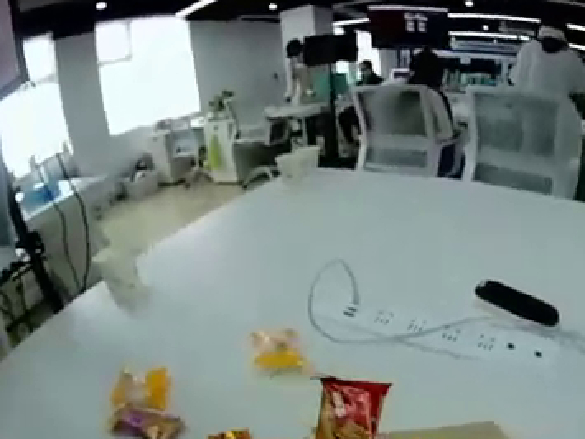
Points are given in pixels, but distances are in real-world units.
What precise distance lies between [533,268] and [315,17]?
21.425ft

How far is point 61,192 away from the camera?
199.4 cm

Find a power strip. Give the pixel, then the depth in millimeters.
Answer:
(444, 327), 361 millimeters

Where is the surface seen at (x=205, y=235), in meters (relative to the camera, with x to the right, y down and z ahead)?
(-0.189, 0.030, 0.739)

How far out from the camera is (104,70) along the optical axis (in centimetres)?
412.5

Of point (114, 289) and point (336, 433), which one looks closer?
point (336, 433)

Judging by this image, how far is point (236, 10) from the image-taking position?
18.148ft

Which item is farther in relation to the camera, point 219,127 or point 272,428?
point 219,127

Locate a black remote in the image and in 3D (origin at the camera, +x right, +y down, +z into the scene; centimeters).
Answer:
(519, 304), at (27.8, 9.6, 35.3)

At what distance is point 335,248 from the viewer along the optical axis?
0.586 meters

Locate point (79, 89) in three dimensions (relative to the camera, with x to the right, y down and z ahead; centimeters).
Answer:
(-291.0, -186.8, 388.9)

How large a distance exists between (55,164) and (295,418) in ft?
15.202

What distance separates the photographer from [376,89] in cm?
178.7

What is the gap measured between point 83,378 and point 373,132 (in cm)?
191.1

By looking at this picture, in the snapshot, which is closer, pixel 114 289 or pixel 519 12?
pixel 114 289

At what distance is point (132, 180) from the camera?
443.9cm

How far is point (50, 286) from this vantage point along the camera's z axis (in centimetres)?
75.0

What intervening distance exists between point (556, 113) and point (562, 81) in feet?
2.017

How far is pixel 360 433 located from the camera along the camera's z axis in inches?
4.47
